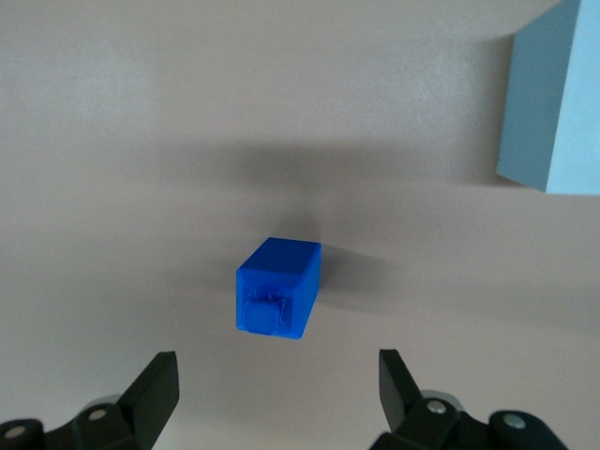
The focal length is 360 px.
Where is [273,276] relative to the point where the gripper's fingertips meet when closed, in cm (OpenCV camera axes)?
(-1.0, -2.2, 7.3)

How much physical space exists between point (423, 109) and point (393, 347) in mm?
190

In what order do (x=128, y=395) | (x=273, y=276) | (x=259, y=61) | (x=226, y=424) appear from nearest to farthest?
(x=128, y=395) → (x=273, y=276) → (x=259, y=61) → (x=226, y=424)

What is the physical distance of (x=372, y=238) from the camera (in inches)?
11.02

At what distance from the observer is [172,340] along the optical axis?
0.342 m

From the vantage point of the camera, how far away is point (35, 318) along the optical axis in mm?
367

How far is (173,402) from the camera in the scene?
0.134 meters

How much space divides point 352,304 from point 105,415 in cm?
22.3

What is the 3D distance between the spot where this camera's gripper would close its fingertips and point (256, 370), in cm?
20.0

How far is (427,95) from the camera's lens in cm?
24.6

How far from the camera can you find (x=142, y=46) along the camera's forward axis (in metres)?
0.272

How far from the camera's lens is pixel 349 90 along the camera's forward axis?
254 mm

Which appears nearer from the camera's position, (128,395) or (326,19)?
(128,395)

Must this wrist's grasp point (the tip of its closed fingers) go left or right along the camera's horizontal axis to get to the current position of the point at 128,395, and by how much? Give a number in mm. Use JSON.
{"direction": "left", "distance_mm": 43}

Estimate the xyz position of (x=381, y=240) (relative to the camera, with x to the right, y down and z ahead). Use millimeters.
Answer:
(59, 11, 279)

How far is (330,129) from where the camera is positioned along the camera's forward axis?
0.264m

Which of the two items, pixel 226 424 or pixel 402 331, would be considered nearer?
pixel 402 331

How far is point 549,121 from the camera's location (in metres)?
0.174

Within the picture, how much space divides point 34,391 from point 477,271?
47.2 centimetres

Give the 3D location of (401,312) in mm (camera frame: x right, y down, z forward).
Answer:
(79, 70, 292)

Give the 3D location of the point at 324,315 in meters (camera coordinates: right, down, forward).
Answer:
(0.017, 0.076, 0.306)

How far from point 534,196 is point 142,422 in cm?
26.6

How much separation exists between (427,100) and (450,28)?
0.046m

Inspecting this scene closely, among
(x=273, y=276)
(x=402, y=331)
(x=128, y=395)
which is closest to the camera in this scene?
(x=128, y=395)

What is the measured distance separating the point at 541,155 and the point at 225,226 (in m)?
0.223

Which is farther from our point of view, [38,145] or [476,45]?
[38,145]

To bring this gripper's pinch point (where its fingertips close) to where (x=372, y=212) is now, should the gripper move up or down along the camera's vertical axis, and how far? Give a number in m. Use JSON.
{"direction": "up", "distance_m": 0.063}
